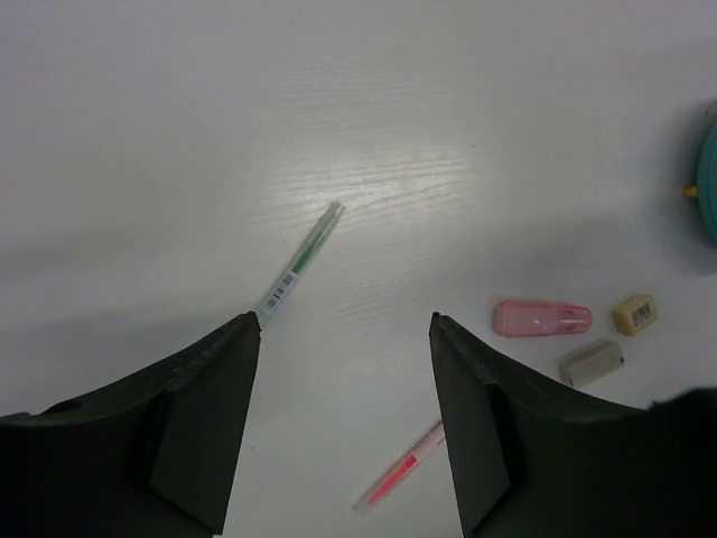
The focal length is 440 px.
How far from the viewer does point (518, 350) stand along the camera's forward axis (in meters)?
0.34

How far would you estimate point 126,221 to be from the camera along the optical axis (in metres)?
0.24

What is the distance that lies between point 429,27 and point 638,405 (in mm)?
352

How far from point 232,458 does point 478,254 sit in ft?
0.78

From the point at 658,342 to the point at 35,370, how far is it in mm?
460

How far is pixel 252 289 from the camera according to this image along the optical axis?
10.61 inches

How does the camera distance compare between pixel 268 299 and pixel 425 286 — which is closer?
pixel 268 299

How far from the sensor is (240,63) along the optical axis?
0.26 m

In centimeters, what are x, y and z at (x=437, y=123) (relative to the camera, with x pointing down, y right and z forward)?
(-9.9, 5.1, 29.8)

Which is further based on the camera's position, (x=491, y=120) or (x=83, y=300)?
(x=491, y=120)

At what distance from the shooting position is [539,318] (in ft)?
1.06

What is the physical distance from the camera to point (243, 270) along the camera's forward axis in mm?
267

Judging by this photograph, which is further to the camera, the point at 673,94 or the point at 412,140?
the point at 673,94

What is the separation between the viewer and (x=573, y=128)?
0.33m

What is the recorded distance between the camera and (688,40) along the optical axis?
14.17 inches

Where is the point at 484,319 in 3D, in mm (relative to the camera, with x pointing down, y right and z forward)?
(37, 90, 323)

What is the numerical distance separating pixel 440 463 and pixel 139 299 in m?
0.23

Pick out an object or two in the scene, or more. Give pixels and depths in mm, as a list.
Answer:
- green pen (300, 259): 276 mm
- pink pen (401, 466): 311 mm
